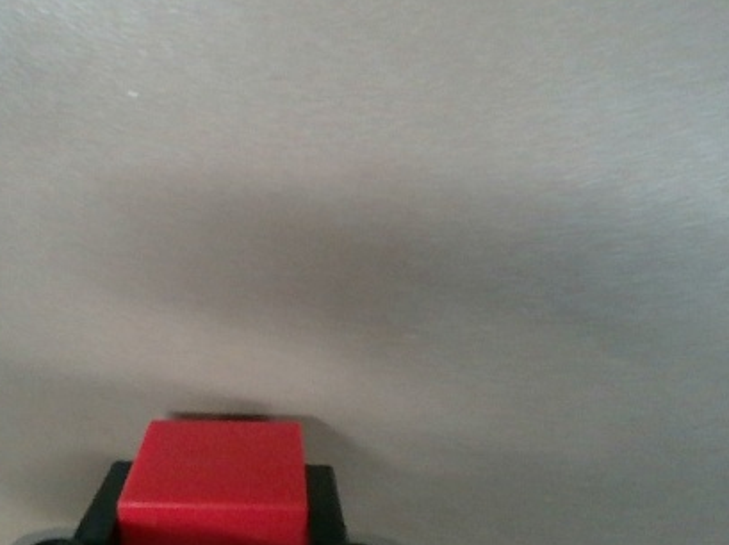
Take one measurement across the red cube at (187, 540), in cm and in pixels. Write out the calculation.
Physical size: about 3.3 cm
Edge pixels: (122, 540), (305, 540)
Apparent size = 305 - 122 = 183 px
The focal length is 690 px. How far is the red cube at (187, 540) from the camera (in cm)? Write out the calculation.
Depth = focal length * physical size / apparent size = 690 * 3.3 / 183 = 12.4 cm
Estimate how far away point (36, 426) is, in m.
0.160
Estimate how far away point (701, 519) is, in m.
0.160
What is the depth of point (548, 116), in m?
0.142
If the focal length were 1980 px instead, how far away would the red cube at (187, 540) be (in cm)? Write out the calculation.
Depth = focal length * physical size / apparent size = 1980 * 3.3 / 183 = 35.7 cm
